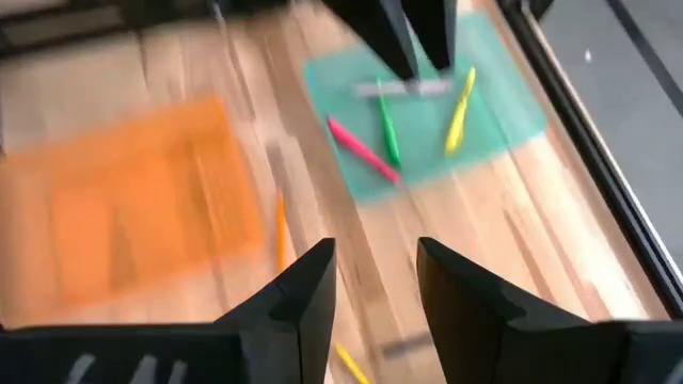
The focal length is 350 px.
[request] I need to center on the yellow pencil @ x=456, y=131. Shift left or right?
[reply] right
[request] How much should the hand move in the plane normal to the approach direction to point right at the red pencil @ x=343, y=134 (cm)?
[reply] left 1.9 cm, down 3.5 cm
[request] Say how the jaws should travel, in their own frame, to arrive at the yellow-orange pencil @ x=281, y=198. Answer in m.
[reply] left 0.096 m, down 0.105 m, forward 0.310 m
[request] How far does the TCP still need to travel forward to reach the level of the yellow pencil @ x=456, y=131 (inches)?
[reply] approx. 14.8 in
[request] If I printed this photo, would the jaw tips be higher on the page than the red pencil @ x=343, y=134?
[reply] no
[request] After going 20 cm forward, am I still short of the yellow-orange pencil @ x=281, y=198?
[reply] yes
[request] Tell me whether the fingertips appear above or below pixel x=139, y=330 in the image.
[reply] above
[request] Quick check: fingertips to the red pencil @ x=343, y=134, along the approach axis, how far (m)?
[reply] approx. 0.364 m
